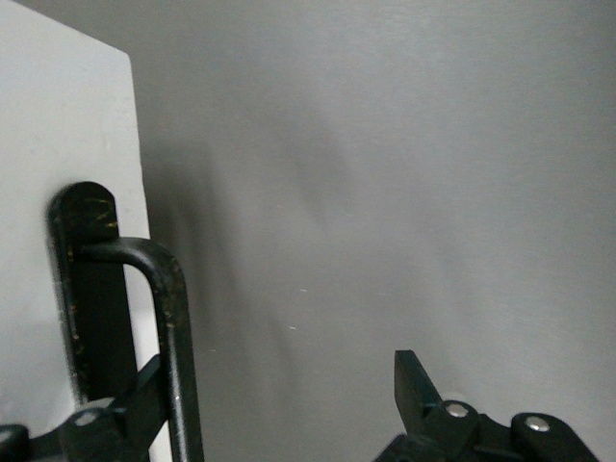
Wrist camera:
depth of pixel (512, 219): 9.8 inches
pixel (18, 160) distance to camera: 5.0 inches
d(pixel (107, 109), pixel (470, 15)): 8.6 inches
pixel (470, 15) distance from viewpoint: 9.1 inches
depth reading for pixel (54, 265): 5.3 inches
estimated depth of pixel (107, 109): 6.3 inches
